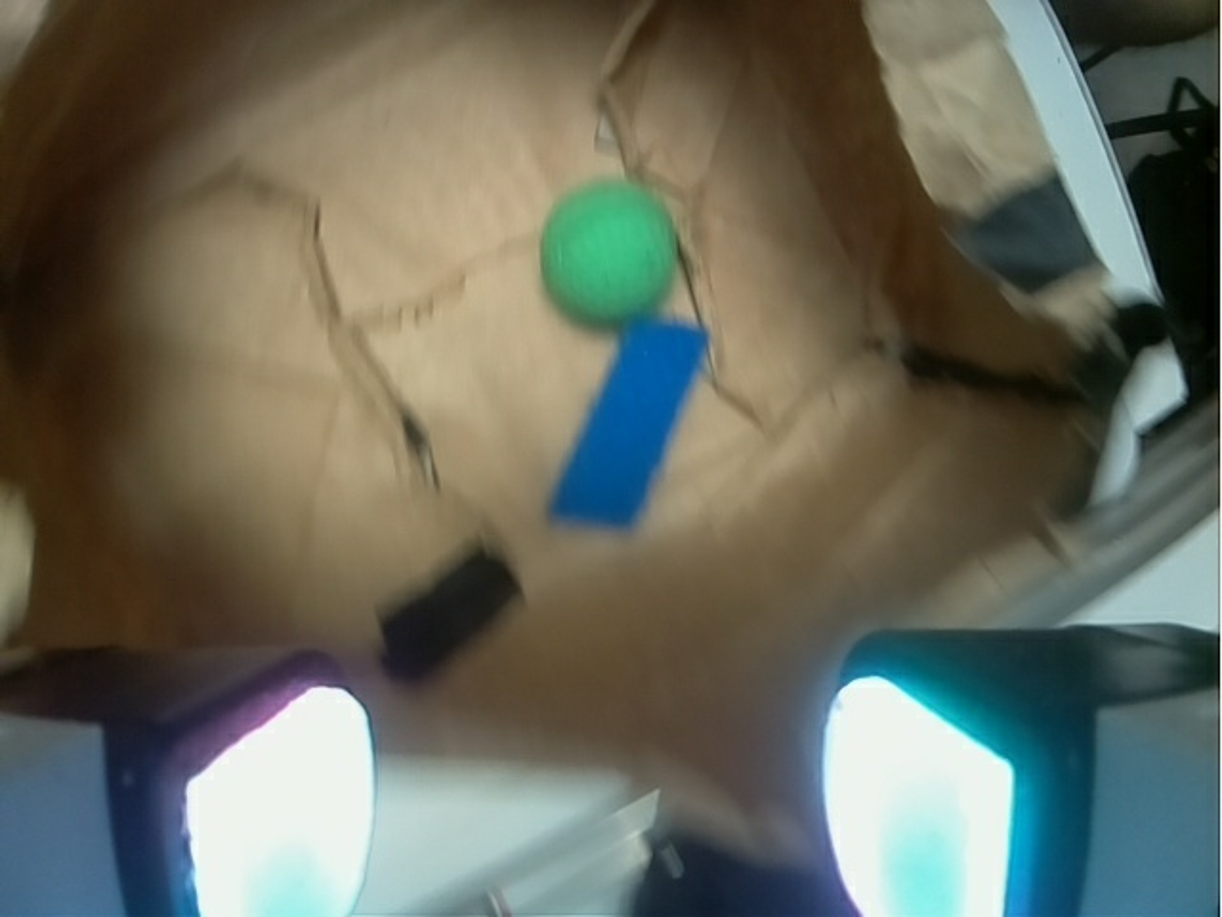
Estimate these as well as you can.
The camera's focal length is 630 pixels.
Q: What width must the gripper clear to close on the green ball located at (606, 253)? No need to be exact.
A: 4 cm
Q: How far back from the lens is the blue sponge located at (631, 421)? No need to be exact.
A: 20 cm
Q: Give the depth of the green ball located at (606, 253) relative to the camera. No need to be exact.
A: 17 cm
